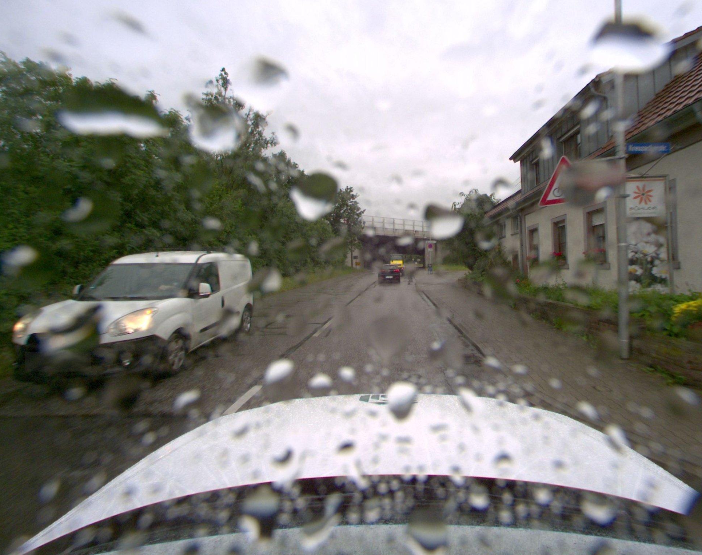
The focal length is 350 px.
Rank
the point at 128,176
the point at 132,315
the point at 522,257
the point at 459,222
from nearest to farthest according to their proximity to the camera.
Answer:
1. the point at 132,315
2. the point at 128,176
3. the point at 522,257
4. the point at 459,222

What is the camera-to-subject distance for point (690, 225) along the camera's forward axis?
6.26 metres

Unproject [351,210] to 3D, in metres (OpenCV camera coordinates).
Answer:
(0.19, -11.68, 62.08)

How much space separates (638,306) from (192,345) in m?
7.12

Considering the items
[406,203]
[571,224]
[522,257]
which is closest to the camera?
[571,224]

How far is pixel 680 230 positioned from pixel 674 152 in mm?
1585

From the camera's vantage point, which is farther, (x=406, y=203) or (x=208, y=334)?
(x=406, y=203)

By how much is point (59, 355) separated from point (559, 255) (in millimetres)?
12808

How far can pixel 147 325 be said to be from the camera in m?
4.75

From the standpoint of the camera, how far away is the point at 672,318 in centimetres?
498

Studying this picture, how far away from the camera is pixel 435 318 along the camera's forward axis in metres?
9.58

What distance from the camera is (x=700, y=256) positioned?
6065 millimetres

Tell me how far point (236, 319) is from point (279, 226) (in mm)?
21763

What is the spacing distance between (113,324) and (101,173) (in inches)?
221

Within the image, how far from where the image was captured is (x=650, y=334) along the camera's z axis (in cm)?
444

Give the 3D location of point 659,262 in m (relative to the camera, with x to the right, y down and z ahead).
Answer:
(5.94, -0.28, 6.26)

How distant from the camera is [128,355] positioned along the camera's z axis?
4735mm

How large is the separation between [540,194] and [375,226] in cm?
6880

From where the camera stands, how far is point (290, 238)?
29.4m

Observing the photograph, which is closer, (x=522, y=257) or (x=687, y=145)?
(x=687, y=145)

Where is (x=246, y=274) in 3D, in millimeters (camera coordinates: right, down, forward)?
(-2264, -89, 8022)

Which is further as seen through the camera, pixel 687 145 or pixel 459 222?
pixel 459 222

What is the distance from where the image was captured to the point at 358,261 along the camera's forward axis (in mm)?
68178
